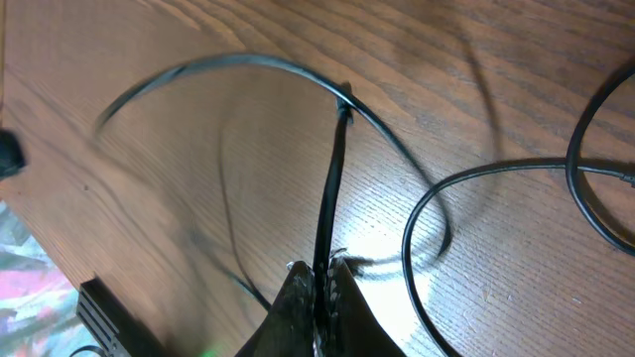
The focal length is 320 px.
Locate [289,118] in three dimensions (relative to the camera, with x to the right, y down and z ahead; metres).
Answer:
(-0.021, -0.048, 0.266)

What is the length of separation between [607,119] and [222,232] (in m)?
0.304

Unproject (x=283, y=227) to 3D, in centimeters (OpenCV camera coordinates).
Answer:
(-2.7, 4.4, 28.4)

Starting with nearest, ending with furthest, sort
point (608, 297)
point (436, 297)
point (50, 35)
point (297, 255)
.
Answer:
point (608, 297)
point (436, 297)
point (297, 255)
point (50, 35)

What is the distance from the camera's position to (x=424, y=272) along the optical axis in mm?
226

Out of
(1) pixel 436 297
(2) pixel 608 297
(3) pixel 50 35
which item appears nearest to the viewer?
(2) pixel 608 297

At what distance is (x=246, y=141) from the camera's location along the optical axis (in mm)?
293

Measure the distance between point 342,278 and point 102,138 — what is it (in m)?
0.448

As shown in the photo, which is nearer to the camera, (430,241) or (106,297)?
(430,241)

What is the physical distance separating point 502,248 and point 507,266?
1.1cm

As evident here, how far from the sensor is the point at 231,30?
11.26 inches

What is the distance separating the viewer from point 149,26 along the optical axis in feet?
1.122

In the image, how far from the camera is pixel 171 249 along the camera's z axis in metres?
0.371

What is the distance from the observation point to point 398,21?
214 millimetres

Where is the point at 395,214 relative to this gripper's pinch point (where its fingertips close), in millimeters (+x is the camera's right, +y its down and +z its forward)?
(58, -8, 136)

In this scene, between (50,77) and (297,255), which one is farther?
(50,77)

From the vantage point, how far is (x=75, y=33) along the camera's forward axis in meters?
0.419

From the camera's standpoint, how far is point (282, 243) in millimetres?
286

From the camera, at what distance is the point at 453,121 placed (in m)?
0.204

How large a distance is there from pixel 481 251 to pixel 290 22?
0.218 m

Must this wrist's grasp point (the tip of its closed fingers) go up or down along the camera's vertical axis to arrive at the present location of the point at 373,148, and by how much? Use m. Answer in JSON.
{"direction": "up", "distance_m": 0.056}

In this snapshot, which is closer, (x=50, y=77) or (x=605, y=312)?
(x=605, y=312)

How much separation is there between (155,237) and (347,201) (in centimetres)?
26.1

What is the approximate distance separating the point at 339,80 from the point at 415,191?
98 mm

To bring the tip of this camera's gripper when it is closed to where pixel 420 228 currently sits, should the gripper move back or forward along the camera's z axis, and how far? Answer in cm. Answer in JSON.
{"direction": "forward", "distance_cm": 12.9}

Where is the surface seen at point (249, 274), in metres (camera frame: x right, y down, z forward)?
(-0.063, 0.094, 0.312)

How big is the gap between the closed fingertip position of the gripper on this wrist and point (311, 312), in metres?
0.023
